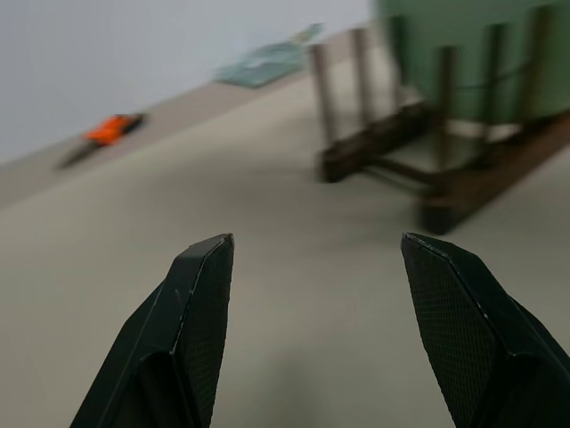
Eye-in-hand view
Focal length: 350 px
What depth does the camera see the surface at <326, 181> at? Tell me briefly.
Approximately 10.5 in.
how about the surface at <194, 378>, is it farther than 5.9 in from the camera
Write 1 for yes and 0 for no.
0
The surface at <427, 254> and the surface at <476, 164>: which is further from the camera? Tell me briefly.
The farther one is the surface at <476, 164>.
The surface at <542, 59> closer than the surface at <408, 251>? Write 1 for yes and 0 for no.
0
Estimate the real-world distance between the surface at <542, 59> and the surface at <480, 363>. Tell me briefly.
The distance is about 7.9 in.
